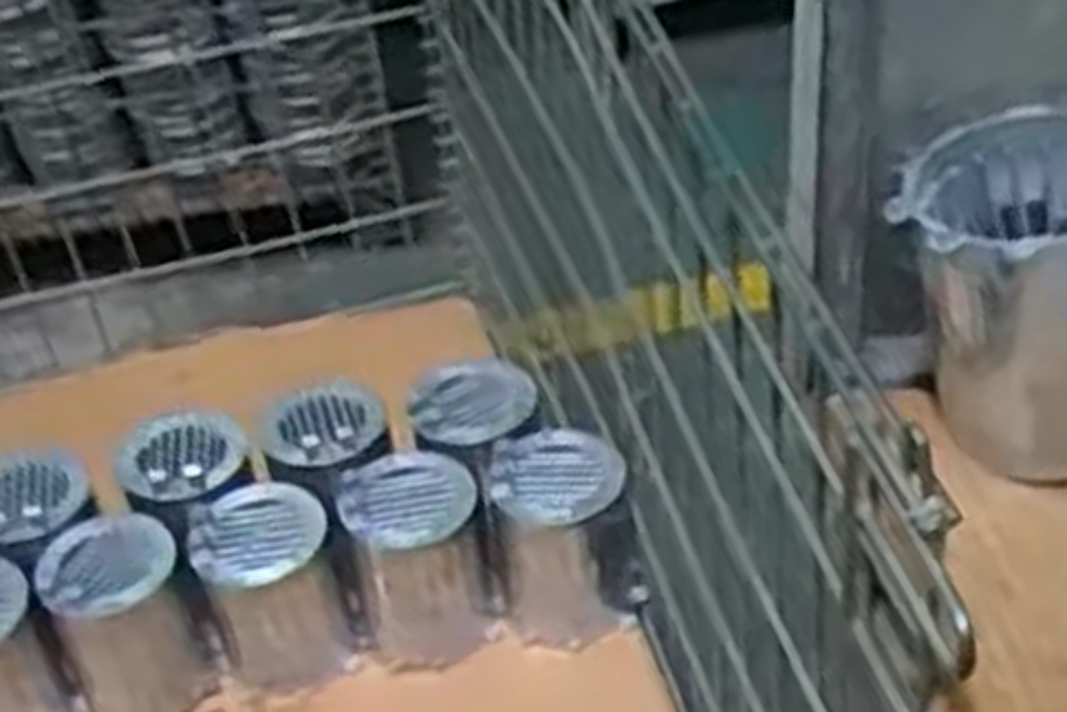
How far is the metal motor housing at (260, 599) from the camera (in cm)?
111.6
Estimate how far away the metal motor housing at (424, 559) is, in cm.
112.7
